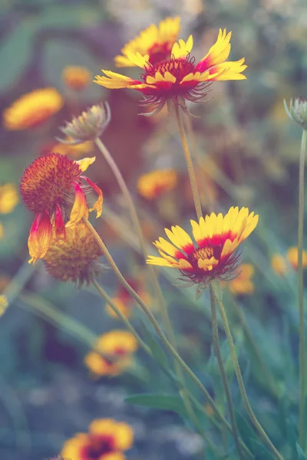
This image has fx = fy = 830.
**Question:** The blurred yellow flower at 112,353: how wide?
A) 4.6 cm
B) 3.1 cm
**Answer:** A

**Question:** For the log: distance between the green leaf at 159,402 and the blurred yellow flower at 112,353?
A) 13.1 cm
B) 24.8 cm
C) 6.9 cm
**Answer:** B

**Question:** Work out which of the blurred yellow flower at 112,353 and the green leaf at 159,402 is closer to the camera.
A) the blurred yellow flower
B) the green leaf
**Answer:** B

